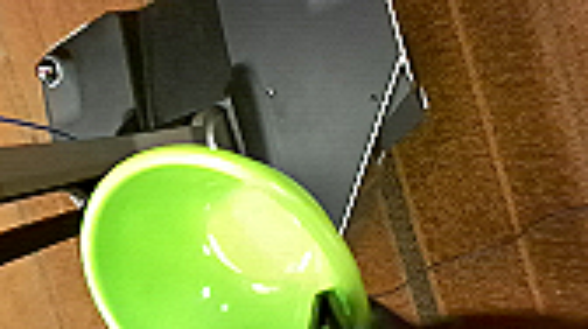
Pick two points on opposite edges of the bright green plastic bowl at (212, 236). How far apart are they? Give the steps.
Physical size ≈ 10.8 cm
Opposite edges: (82, 236), (337, 236)
Apparent size = 337 - 82 = 255 px
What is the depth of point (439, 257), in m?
0.690
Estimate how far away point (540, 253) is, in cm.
63.3
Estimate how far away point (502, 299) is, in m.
0.664
